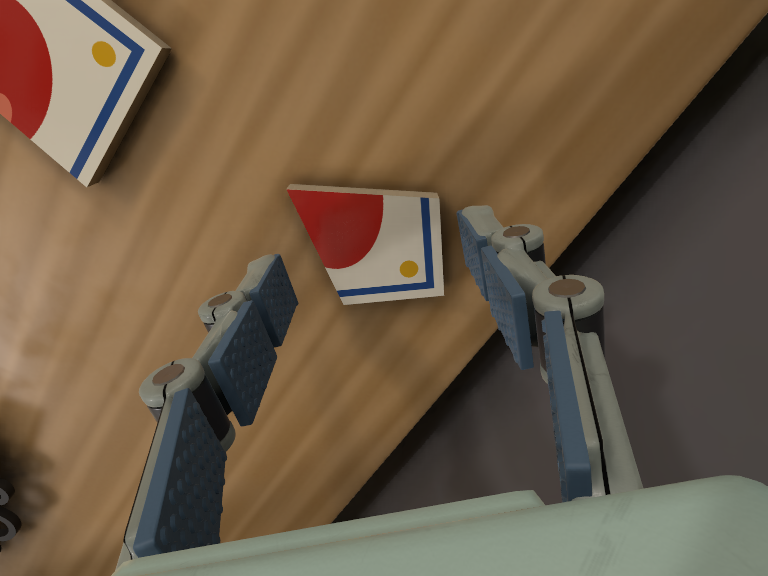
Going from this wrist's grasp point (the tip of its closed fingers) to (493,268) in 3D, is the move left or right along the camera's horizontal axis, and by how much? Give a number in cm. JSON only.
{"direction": "right", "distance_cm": 3.5}

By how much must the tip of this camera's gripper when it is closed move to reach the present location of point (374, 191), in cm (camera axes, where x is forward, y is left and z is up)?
(2.5, 0.0, 3.8)

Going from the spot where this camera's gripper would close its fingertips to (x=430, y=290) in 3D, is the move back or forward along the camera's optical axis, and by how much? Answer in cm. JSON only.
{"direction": "forward", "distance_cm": 4.1}

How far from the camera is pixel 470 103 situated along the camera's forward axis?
183mm

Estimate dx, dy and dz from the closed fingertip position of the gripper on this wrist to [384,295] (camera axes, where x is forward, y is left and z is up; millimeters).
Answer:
(42, -4, -7)

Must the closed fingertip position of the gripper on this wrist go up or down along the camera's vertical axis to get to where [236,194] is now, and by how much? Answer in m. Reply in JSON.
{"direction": "up", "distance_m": 0.038}

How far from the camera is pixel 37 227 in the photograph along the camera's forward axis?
0.675ft

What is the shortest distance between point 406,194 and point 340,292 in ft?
0.18

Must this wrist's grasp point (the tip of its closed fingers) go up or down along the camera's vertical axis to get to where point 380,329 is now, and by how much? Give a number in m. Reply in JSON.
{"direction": "down", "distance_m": 0.025}

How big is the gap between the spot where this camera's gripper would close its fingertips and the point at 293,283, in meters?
0.06

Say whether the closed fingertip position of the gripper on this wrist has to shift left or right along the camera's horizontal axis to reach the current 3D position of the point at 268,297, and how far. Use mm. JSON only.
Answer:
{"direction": "left", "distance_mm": 38}

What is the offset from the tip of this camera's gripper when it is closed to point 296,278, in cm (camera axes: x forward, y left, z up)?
(4.8, 3.8, 0.1)

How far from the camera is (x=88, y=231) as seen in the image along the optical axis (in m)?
0.21

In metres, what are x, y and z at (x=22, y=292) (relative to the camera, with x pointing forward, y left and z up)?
(0.220, 0.176, -0.002)

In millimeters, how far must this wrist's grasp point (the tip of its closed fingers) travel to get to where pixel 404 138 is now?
63

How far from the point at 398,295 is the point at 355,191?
0.05 m

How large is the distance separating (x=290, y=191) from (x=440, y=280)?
7.7 centimetres

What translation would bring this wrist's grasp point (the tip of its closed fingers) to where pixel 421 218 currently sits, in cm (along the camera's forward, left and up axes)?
(2.5, -2.0, 2.7)

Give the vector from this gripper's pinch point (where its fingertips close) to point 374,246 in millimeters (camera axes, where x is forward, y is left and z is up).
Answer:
(31, 0, 15)

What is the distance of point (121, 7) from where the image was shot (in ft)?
0.55
